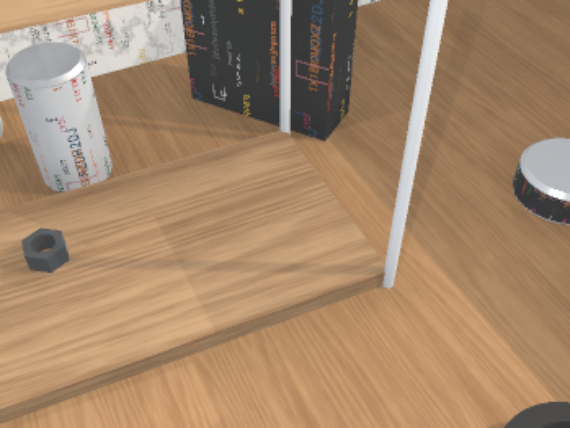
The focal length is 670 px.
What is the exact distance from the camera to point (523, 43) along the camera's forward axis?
817mm

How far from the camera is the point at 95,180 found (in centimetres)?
62.5

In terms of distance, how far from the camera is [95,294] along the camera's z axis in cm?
52.1

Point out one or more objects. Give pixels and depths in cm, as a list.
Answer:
- nut (48, 257): 52.7 cm
- can (565, 182): 58.8 cm

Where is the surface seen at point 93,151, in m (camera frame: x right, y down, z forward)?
(-0.172, -0.056, 0.608)

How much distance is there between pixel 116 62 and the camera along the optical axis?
975mm

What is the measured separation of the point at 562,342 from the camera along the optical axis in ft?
1.674

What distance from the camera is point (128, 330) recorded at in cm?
49.6

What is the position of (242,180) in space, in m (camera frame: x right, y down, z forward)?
(-0.039, -0.030, 0.618)

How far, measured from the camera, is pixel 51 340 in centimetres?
49.0

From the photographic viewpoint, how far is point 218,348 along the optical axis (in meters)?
0.505
